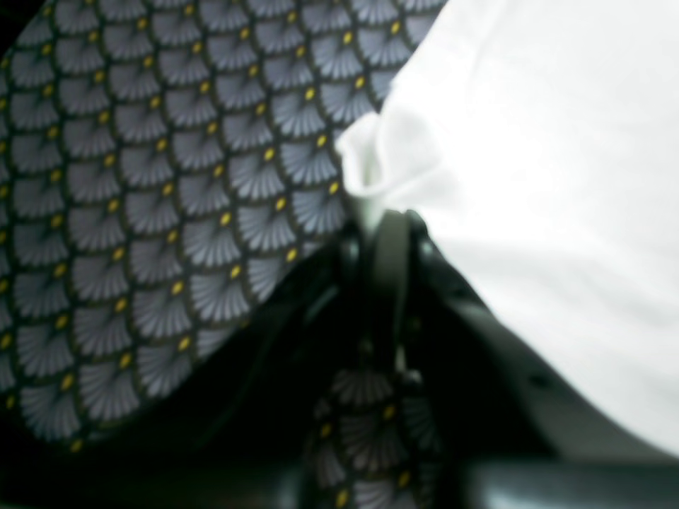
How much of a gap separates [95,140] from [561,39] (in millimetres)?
260

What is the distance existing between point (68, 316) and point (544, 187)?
0.793 feet

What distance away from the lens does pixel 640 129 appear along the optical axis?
0.583ft

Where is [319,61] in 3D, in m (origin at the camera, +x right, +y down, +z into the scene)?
(-0.011, -0.107, 0.215)

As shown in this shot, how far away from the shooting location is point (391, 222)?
109mm

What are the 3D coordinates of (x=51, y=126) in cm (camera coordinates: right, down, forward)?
(-16.0, -7.1, 22.9)

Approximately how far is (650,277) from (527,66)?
0.124 meters

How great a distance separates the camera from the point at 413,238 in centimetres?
10.4

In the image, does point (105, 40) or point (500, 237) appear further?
point (105, 40)

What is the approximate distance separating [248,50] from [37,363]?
195mm

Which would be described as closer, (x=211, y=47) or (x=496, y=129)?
(x=496, y=129)

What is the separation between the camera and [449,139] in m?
0.181

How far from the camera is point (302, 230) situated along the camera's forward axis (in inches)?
7.70

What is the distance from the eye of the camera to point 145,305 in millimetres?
196

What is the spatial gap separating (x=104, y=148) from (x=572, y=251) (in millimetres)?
249

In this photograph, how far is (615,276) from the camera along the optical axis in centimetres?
16.5

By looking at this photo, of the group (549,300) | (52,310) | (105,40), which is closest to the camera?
(549,300)

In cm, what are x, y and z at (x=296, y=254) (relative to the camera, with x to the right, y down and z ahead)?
(-2.1, 0.0, 19.2)

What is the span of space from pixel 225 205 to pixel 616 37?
225 mm

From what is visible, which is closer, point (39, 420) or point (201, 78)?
point (39, 420)

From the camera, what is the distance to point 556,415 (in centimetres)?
5.2

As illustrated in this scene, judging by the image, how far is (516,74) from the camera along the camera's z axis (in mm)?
196

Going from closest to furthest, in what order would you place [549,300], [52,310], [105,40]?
[549,300]
[52,310]
[105,40]
